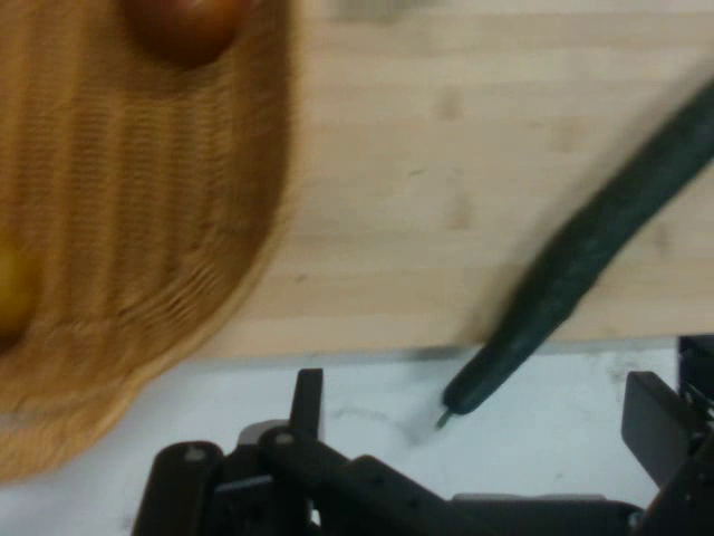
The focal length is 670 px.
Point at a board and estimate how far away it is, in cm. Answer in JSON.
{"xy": [446, 168], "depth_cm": 42.2}
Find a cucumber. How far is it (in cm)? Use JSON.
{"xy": [592, 258], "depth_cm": 39.1}
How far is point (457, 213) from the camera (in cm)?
41.6
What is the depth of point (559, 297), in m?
0.385
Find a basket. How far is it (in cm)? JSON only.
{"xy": [133, 279], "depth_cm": 38.0}
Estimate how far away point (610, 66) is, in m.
0.444
